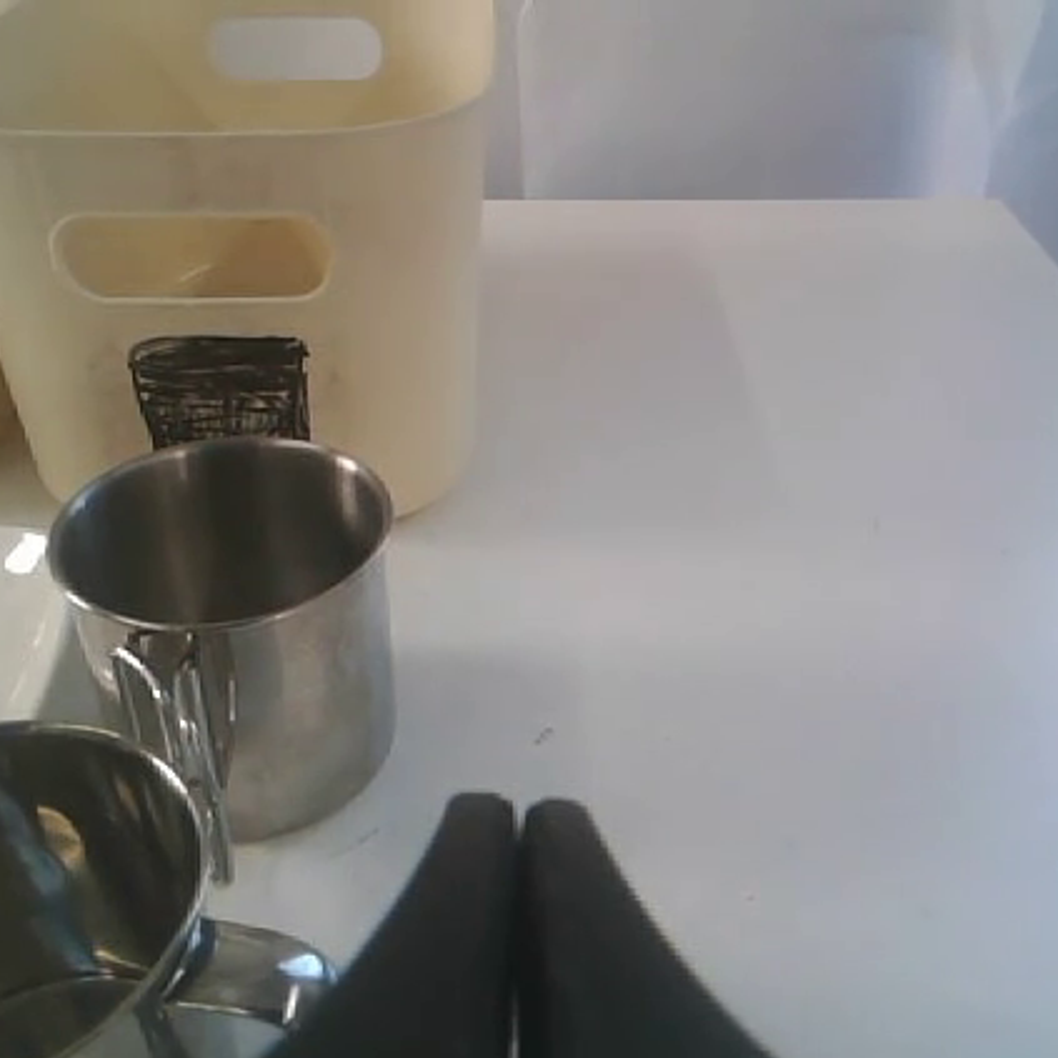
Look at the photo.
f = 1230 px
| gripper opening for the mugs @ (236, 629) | 7.9 centimeters. |
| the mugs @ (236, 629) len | 11.7 centimeters. |
